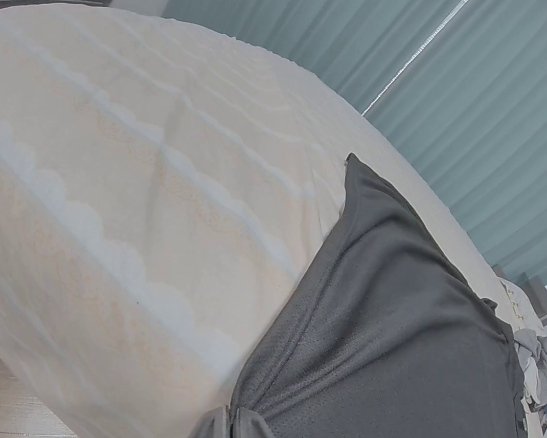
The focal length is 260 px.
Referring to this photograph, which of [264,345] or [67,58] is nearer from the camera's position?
[264,345]

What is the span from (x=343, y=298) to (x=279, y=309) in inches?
1.83

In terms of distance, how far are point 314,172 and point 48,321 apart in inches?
10.62

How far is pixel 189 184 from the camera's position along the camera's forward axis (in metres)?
0.156

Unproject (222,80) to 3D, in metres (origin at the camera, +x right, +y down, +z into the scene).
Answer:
(-0.062, -0.186, 0.339)

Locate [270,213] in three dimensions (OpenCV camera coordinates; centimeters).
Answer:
(-0.2, -0.4, 18.6)

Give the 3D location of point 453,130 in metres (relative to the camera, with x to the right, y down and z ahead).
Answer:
(1.051, -0.551, 1.433)

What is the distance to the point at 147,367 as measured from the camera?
94mm

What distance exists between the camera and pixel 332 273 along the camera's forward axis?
0.169 meters

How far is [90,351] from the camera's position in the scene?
0.095 metres

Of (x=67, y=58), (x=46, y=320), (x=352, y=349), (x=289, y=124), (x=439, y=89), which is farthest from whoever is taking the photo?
(x=439, y=89)

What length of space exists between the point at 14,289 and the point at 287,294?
0.160 m

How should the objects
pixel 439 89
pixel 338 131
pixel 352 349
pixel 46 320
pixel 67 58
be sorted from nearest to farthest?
pixel 46 320 < pixel 352 349 < pixel 67 58 < pixel 338 131 < pixel 439 89

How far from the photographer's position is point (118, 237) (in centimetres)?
11.0

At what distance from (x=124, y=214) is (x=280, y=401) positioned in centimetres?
11.6

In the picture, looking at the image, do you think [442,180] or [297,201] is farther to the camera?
[442,180]

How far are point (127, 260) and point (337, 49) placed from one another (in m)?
1.841

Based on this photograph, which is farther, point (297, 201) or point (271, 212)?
point (297, 201)

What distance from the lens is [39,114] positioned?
125 millimetres

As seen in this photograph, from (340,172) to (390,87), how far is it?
1.494 meters

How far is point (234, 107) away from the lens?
29.0 centimetres

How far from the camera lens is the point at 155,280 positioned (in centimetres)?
10.8

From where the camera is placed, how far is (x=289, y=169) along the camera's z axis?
0.249m
